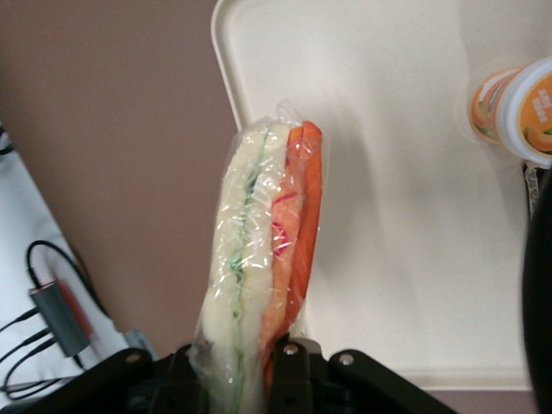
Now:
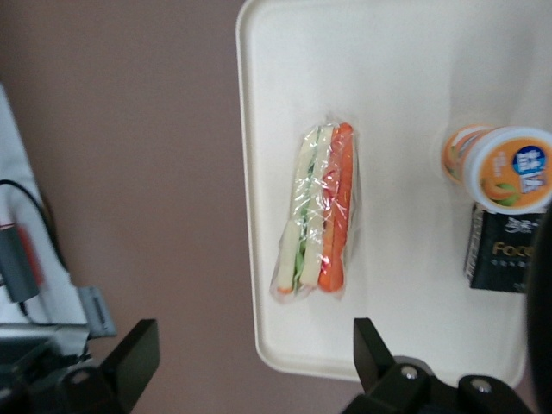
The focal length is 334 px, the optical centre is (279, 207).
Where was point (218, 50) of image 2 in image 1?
[201, 65]
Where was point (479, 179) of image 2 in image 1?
[520, 132]
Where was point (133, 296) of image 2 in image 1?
[175, 333]
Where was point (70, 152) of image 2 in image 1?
[87, 201]
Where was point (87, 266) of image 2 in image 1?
[126, 310]
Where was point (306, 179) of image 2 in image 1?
moved
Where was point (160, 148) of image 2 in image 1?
[168, 179]
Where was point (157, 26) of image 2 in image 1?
[137, 57]
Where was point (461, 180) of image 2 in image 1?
[499, 139]
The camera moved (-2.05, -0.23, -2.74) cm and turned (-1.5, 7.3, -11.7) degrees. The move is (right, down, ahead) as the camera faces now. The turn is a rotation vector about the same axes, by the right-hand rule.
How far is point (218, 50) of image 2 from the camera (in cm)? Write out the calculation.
In image 1: (201, 65)
Lens distortion: small
With the camera's turn undone = (201, 65) rotated by (1.5, -7.3, 11.7) degrees = (187, 32)
Disparity in x = 187 - 218 = -31 px
Pixels from centre = 187 - 279 = -92 px
Depth = (focal length × move right - pixels from centre × move ahead) / disparity = (334 × (-2.05) - (-92) × (-2.74)) / (-31) = (-684.7 - 252.08) / (-31) = -936.78 / (-31) = 30.2 cm
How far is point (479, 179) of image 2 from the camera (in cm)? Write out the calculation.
In image 1: (520, 132)
Lens distortion: small
With the camera's turn undone = (520, 132) rotated by (1.5, -7.3, 11.7) degrees = (471, 172)
Disparity in x = 471 - 479 = -8 px, too small to triangulate
Estimated depth ≈ 20.5 cm
